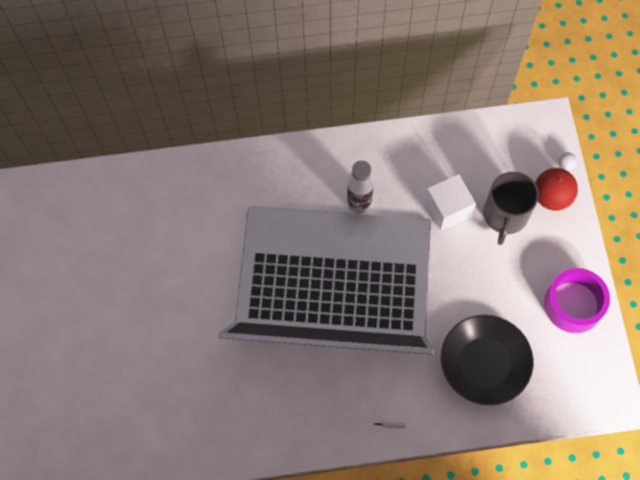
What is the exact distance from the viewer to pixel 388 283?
1.679 metres

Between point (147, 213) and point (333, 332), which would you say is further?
point (147, 213)

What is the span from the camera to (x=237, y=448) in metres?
1.602

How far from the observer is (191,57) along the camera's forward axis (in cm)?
194.5

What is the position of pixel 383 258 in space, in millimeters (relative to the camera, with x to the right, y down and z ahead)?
(103, 30, 1694)

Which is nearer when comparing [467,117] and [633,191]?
[467,117]

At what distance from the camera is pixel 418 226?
5.620ft

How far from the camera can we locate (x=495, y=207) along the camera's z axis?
1.650m

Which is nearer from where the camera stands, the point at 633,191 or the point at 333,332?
the point at 333,332

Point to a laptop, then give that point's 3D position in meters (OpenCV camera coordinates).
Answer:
[334, 280], at (0.023, 0.066, 1.682)

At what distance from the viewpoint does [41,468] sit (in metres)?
1.595

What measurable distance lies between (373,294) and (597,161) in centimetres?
110.2

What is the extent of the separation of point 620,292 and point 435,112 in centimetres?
62.1

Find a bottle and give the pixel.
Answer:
(360, 187)

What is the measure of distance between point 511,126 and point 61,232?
2.569 feet

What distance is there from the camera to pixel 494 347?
164.9cm

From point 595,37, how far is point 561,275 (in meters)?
1.229

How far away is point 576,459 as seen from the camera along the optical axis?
230.6 centimetres

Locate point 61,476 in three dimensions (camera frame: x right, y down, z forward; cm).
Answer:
(-39.5, 36.2, 159.0)
